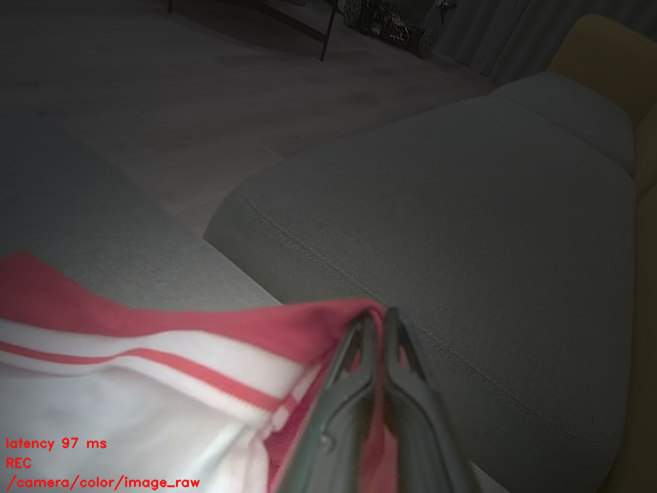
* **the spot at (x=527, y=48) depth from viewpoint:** 295 cm
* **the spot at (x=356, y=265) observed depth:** 44 cm
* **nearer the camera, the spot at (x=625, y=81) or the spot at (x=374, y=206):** The spot at (x=374, y=206)
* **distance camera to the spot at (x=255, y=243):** 48 cm
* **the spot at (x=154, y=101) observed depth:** 131 cm
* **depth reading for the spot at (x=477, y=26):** 309 cm
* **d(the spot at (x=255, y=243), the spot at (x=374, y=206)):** 15 cm
